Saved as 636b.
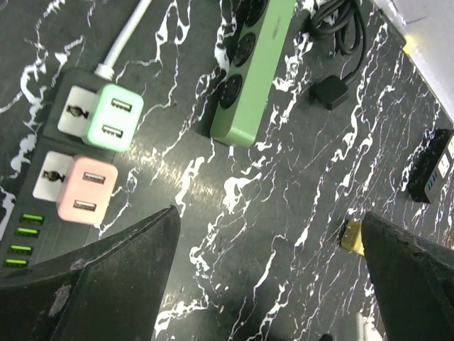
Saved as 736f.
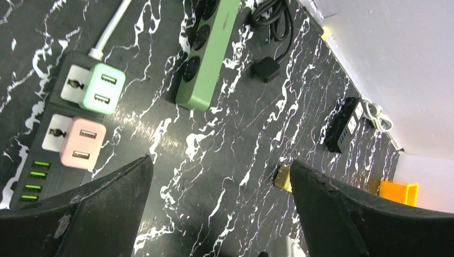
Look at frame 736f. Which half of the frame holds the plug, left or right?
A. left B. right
A
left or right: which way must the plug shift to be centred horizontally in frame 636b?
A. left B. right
B
